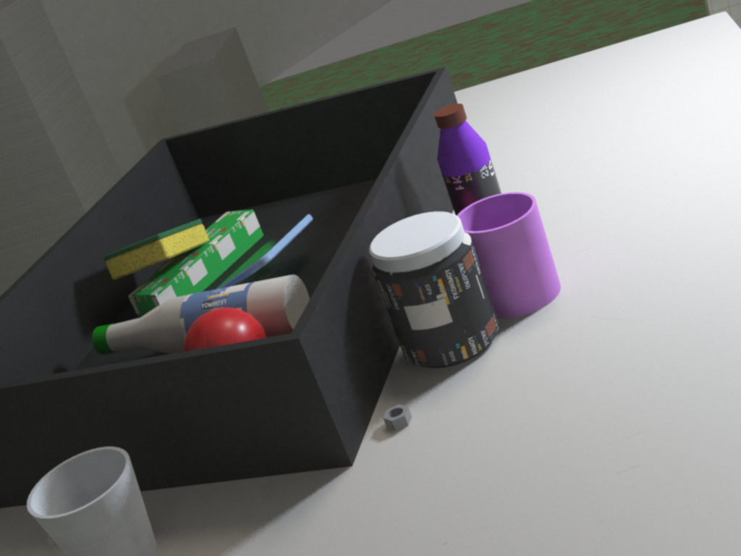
Taking the mug at pixel 512,253 as the closer one, how much farther is the sponge at pixel 155,249? [feet] Leave out the unit.
=> 0.8
Depth estimate for the nut at pixel 397,417, please. [feet] Leave out the unit.
=> 2.9
Determine whether point 613,68 is located at a distance greater than 7 ft from the camera. Write 1 for yes and 0 for no.
=> 0
Which of these two is further from the camera: the jar at pixel 433,289, point 163,9?
=> point 163,9
How far does point 436,142 sit from the nut at pixel 397,417? [feet] Leave out the unit.
=> 1.4
Looking at this photo, what's the depth of point 337,121? [feet] Leave out the unit.
=> 4.5
Depth-wise, which is further back, point 212,142 or point 293,295?
=> point 212,142
